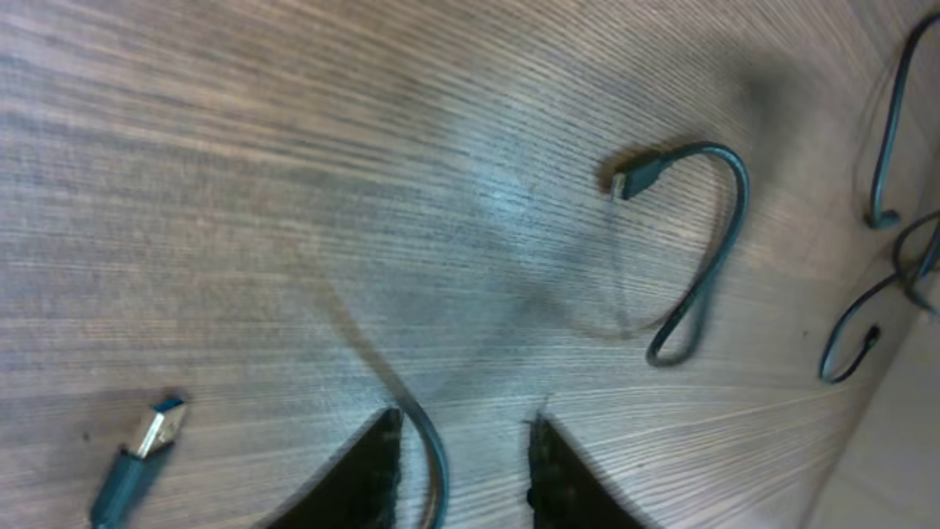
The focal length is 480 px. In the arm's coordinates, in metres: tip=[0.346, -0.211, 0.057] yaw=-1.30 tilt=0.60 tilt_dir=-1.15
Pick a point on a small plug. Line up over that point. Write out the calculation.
Small plug: pixel (638, 175)
Going straight down, the gripper lands at: (343, 304)
Error right in the picture ≈ 0.128 m
Error up in the picture ≈ 0.029 m
Picture right, in the arm's axes = (cos(yaw), sin(yaw)) = (cos(-1.30), sin(-1.30)) = (0.267, -0.964)
Picture up, in the arm's axes = (-sin(yaw), cos(yaw)) = (0.964, 0.267)
Move = error right · picture right + error up · picture up = 0.128 · (0.267, -0.964) + 0.029 · (0.964, 0.267) = (0.062, -0.116) m
Target = tip + move = (0.346, -0.211) + (0.062, -0.116) = (0.408, -0.327) m
Length of the move = √(0.062² + (-0.116)²) = 0.132 m
Already lined up (within 0.02 m)? 0.132 ≥ 0.02, so no
